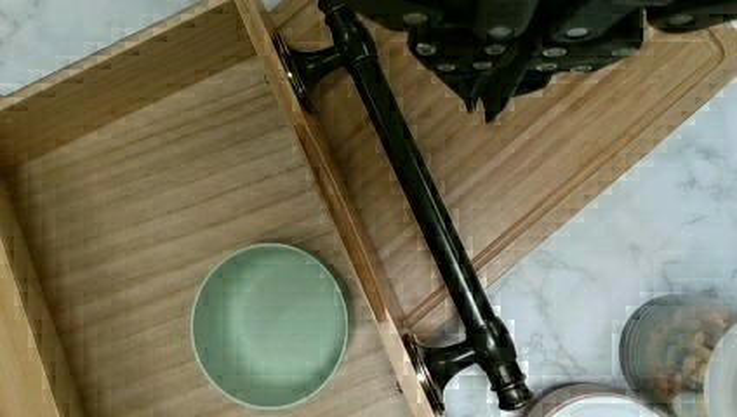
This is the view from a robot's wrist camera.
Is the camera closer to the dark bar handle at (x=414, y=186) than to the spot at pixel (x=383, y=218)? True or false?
True.
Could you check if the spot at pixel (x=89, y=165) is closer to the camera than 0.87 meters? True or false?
True.
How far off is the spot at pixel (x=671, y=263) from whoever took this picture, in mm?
426 millimeters.
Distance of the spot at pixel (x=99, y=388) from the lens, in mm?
421 millimeters.
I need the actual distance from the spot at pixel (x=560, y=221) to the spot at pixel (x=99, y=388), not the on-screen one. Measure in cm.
38.5 centimeters.
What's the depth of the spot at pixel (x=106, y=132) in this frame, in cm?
45.0 centimeters.
